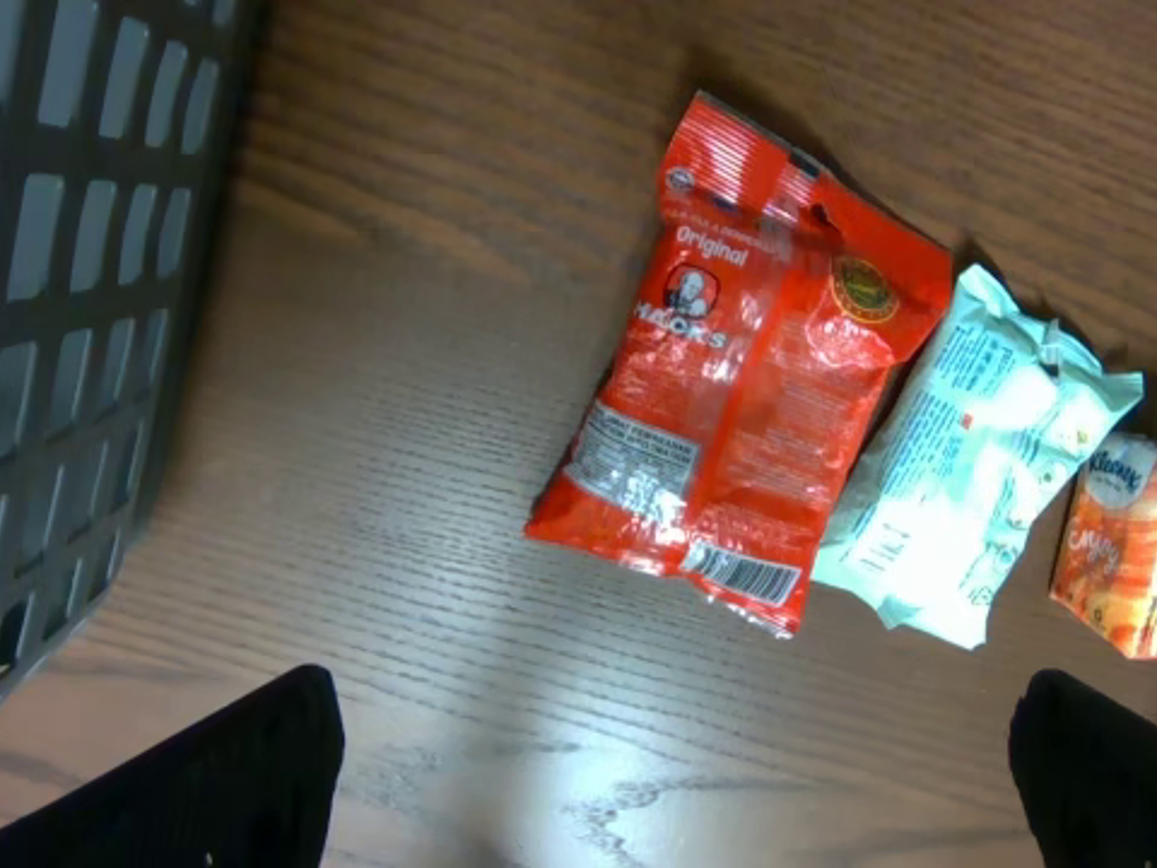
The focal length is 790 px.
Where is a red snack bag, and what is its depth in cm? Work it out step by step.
Pixel: (796, 288)
Opposite edges: (672, 574), (828, 171)
Size in pixels = √((828 − 672)² + (574 − 171)²) = 432 px
Actual size ≈ 15.1 cm
Depth = focal length × actual size / size in pixels = 790 × 15.1 / 432 = 27.6 cm
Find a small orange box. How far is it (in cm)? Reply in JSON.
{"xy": [1155, 493], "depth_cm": 27.1}
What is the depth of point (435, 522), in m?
0.301
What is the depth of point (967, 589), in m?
0.297
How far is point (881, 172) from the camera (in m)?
0.285
